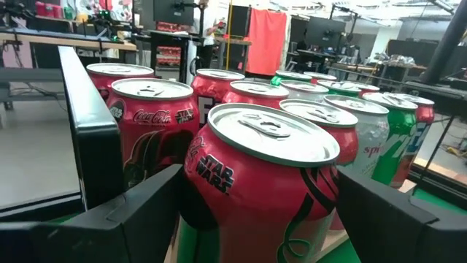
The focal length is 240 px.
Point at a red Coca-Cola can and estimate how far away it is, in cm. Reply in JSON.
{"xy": [263, 182], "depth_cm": 7.3}
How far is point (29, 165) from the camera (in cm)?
168.1
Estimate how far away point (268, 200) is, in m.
0.073
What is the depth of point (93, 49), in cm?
240.1
